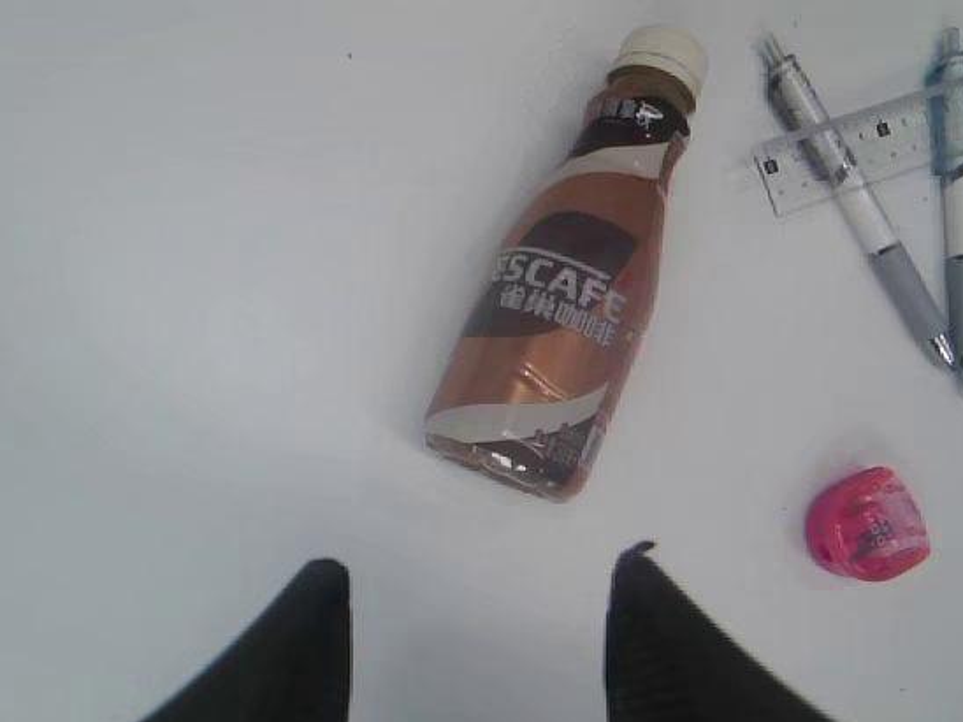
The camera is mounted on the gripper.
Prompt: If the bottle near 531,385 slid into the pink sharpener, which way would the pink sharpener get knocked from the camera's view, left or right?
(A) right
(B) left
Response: (A)

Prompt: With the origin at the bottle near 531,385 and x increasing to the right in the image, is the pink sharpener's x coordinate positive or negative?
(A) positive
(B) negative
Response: (A)

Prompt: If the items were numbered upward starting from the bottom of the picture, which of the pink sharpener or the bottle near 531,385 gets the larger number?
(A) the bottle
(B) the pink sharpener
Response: (A)

